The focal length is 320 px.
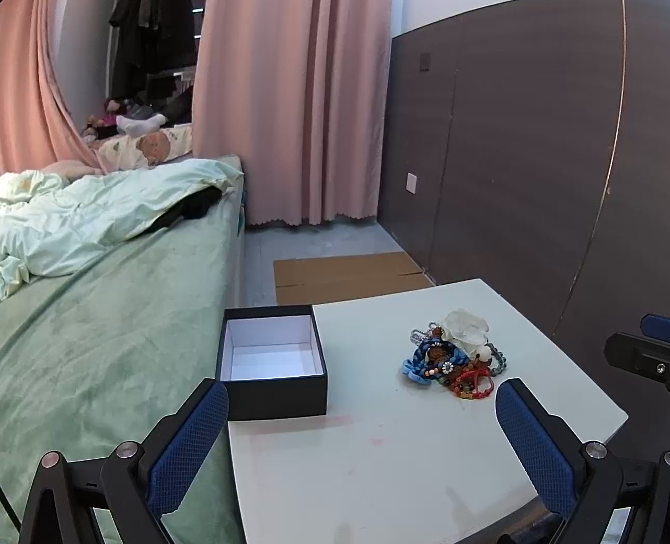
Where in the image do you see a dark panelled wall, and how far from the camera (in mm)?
(540, 159), 721 mm

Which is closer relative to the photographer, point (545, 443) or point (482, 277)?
point (545, 443)

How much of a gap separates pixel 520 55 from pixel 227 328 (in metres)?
1.04

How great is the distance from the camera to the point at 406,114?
1.47 metres

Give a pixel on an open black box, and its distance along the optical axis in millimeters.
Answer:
(274, 363), 359 millimeters

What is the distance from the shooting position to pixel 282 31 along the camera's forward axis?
51.24 inches

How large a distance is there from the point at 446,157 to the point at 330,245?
2.506 feet

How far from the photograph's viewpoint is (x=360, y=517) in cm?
20.4

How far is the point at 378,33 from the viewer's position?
1378mm

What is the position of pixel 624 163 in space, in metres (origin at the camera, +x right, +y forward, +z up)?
(0.624, 0.459, 0.251)

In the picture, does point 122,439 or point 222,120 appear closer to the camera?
point 122,439

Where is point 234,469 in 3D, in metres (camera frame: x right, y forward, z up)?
(-0.093, 0.238, -0.173)

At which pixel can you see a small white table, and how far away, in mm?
[409,472], 242 mm

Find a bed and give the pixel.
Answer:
[70, 342]

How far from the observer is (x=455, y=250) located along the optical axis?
1193mm

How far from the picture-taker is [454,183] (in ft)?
3.81

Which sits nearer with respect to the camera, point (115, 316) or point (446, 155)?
point (115, 316)

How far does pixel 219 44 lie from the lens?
1284 mm

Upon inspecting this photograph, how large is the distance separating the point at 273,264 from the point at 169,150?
0.91 meters

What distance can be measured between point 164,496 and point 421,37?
1705 millimetres

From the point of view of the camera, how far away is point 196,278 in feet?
1.75
